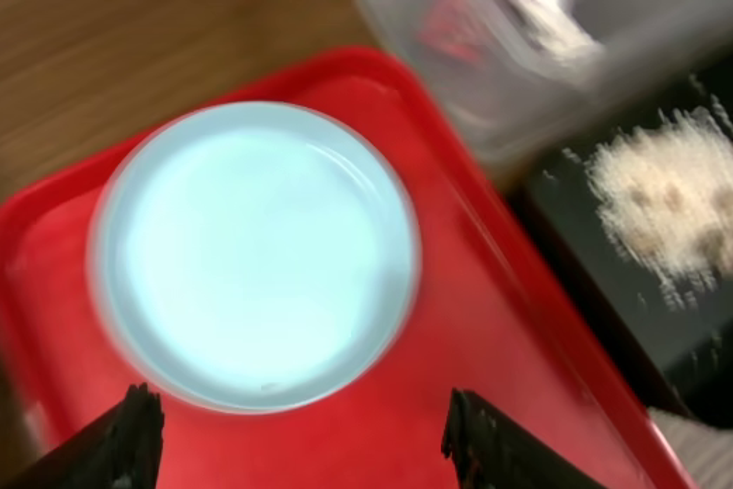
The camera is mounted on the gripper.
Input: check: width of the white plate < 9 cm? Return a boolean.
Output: false
